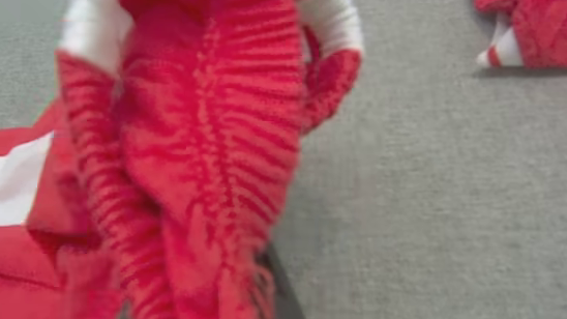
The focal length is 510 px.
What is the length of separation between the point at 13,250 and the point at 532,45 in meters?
0.195

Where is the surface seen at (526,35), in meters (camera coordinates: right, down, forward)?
(0.085, -0.044, 0.193)

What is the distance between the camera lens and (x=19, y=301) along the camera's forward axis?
6.03 inches

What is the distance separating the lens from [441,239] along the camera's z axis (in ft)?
0.535

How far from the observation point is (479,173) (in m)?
0.179

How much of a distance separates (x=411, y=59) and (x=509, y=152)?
59 millimetres

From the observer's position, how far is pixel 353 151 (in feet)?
0.622

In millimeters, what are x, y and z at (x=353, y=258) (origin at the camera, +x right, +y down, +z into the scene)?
(22, 31, 161)

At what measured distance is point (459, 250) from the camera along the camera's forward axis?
0.526ft

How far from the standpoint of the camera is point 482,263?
157mm

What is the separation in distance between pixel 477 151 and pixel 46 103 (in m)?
0.185

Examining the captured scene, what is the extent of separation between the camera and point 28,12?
0.298 m

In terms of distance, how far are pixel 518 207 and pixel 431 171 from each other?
29 mm

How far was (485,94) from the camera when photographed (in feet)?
0.665

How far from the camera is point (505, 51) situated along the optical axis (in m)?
0.200

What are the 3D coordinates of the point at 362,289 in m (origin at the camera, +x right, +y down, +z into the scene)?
(0.024, 0.039, 0.154)

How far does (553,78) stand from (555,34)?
0.019 m
